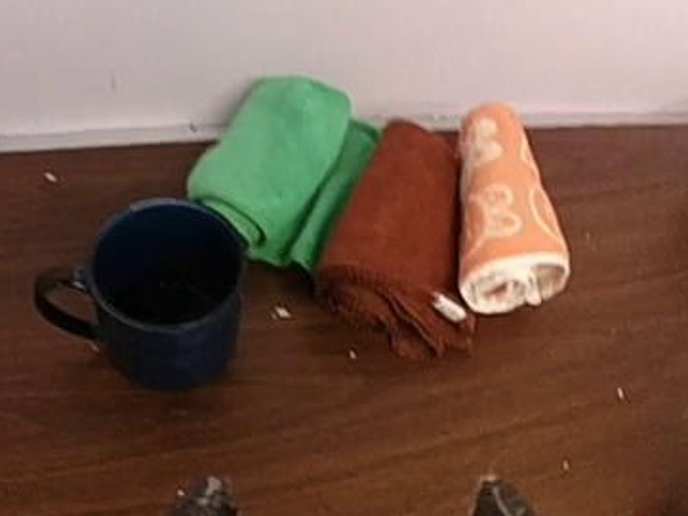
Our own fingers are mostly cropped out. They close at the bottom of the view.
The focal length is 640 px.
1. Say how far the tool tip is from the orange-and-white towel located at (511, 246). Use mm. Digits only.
325
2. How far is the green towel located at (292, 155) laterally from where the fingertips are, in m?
left by 0.042
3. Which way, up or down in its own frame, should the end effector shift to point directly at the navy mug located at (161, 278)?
down
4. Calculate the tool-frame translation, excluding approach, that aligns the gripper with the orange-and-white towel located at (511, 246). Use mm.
right by 103; down by 117
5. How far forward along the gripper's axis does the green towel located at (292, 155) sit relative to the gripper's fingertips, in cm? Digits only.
36.5
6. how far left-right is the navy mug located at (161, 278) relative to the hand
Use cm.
left by 12.0
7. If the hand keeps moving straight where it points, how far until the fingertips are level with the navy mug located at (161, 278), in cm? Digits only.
26.9
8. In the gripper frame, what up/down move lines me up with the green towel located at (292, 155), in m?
down by 0.087
